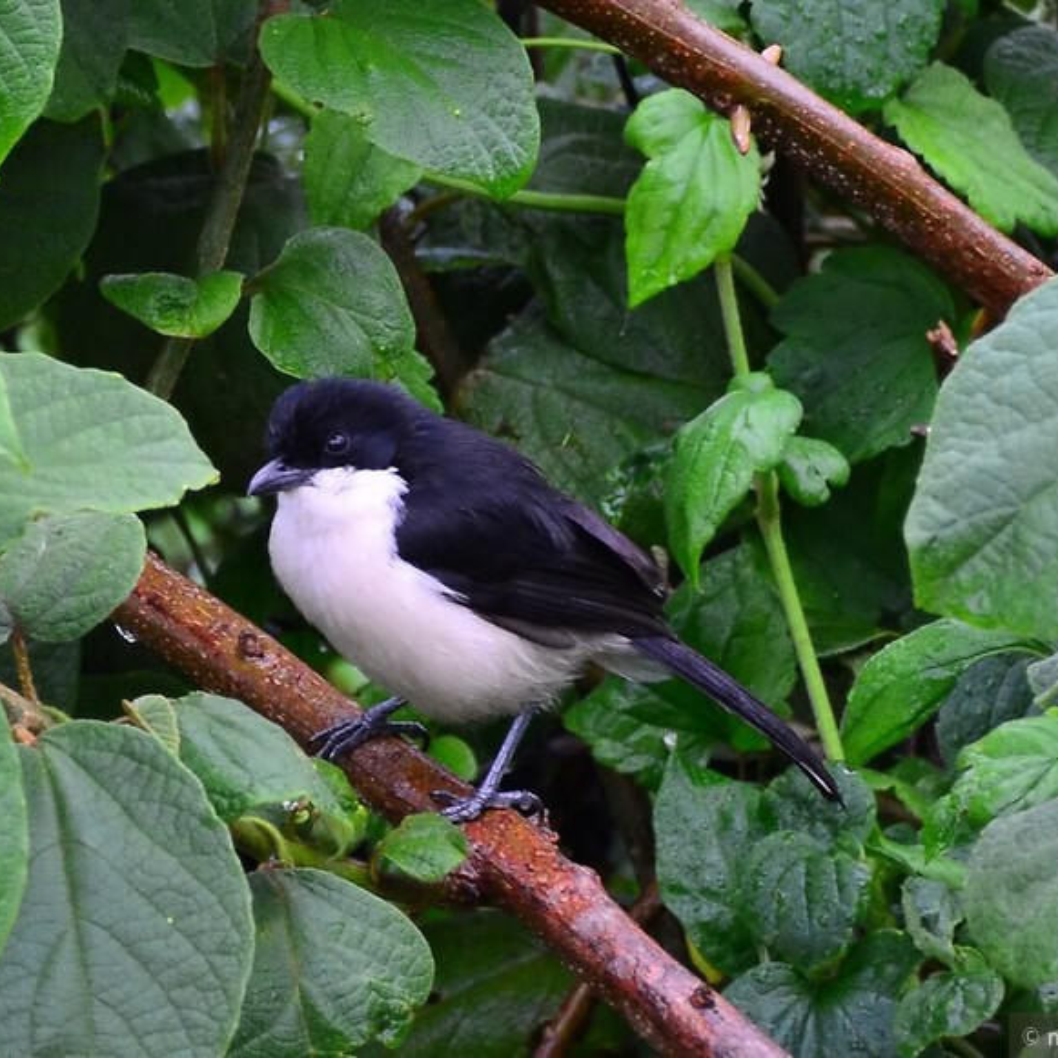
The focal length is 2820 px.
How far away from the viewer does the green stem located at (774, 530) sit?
746 mm
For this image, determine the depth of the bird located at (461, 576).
812 mm
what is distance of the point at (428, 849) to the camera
584 mm
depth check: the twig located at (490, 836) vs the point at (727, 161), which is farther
the point at (727, 161)
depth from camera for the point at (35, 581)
555 mm
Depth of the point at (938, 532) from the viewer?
490 mm
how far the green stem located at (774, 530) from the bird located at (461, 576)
106 mm
